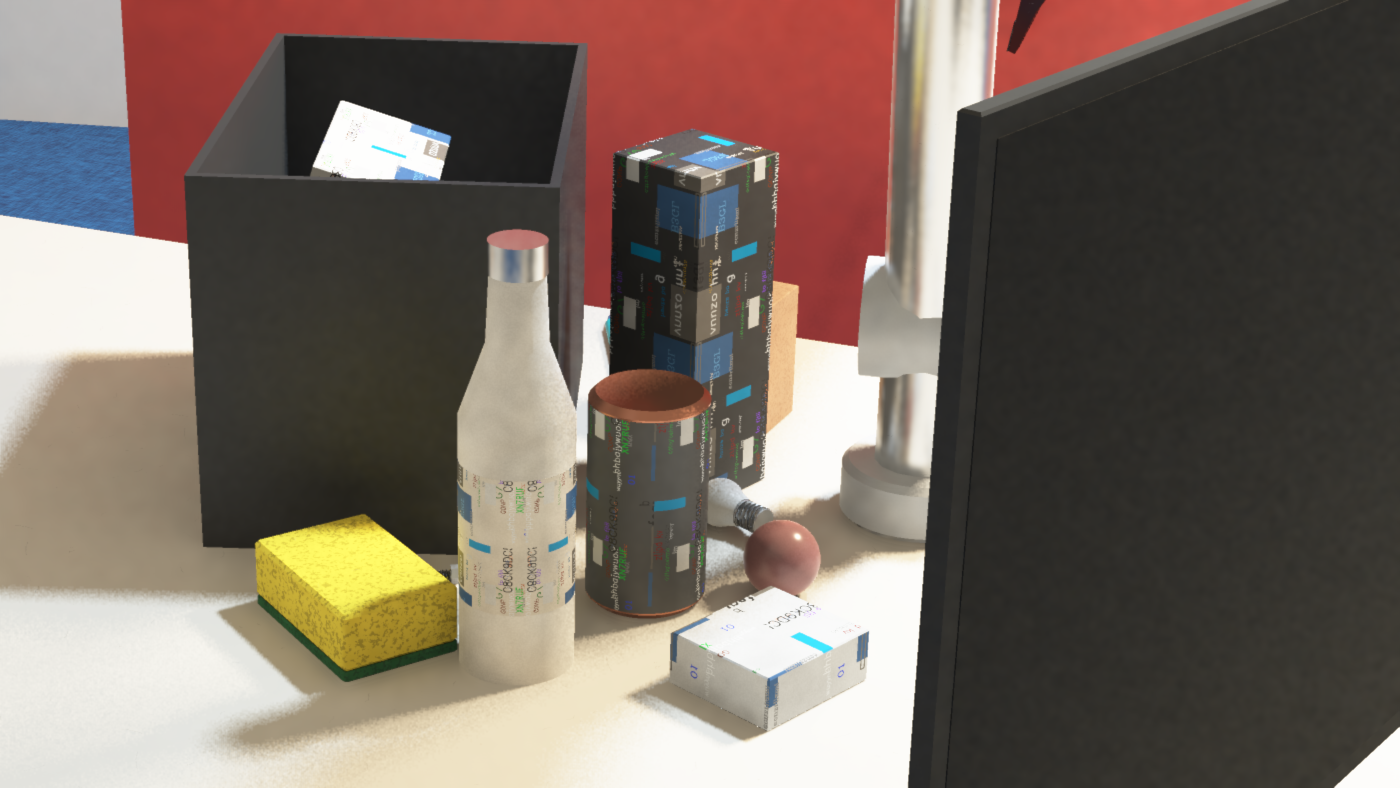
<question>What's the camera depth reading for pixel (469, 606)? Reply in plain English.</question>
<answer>It's 1.3 m away.</answer>
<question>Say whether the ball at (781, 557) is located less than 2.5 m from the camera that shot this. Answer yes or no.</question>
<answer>Yes</answer>
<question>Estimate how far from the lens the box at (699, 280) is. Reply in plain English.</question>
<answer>Maybe 1.4 m.</answer>
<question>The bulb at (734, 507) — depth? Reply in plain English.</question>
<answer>Approximately 1.4 m.</answer>
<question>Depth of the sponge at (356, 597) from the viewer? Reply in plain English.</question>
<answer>The camera is 1.3 m from the sponge at (356, 597).</answer>
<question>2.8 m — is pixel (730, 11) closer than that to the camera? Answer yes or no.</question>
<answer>Yes</answer>
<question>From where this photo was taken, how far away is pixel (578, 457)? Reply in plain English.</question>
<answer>It's 1.5 m away.</answer>
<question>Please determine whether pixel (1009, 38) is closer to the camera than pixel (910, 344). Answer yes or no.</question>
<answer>No</answer>
